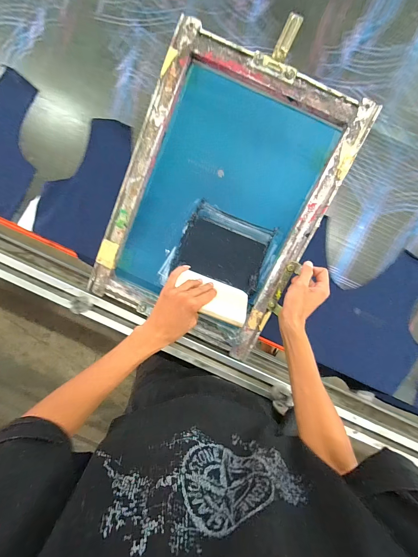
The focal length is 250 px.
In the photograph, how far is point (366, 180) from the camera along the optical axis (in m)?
0.56

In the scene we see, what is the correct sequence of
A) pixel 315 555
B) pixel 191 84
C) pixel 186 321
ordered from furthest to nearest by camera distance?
pixel 191 84 > pixel 186 321 > pixel 315 555

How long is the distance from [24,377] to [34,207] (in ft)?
4.13

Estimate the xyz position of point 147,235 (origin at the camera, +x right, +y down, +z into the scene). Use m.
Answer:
(-0.137, -0.095, 0.554)

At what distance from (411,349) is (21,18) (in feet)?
3.88

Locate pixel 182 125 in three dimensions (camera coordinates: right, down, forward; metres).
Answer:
(-0.054, -0.310, 0.509)

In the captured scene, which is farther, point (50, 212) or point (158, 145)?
point (50, 212)

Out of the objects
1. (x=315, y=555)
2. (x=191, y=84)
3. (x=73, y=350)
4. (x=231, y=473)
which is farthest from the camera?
(x=73, y=350)

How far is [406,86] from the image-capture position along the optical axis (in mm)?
556

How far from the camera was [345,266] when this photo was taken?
22.64 inches

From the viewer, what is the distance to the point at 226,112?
512 millimetres

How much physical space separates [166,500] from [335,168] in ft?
1.83

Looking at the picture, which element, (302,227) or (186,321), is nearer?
(186,321)

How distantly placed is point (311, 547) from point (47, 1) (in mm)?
1053

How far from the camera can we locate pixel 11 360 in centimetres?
135.7

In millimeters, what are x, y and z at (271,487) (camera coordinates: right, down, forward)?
(68, 228, 272)

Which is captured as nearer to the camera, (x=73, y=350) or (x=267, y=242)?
(x=267, y=242)

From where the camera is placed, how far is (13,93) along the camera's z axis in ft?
1.90

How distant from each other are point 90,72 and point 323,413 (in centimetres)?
84.0

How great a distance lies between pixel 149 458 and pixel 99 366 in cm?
14.9

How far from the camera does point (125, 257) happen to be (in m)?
0.56

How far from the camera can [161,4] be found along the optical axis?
559 mm

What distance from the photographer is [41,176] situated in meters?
0.58
